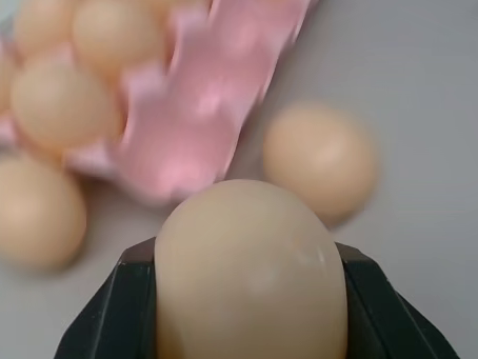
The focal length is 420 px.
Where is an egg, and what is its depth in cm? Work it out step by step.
Pixel: (253, 308)
Opposite edges: (157, 313), (345, 308)
Apparent span = √((345 − 157)² + (313 − 308)²) = 188 px
Actual span ≈ 3.4 cm
Distance from the camera = focal length × actual span ÷ apparent span = 420 × 3.4 ÷ 188 = 7.6 cm
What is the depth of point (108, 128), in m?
0.162
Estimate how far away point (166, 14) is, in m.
0.193
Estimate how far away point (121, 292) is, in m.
0.072
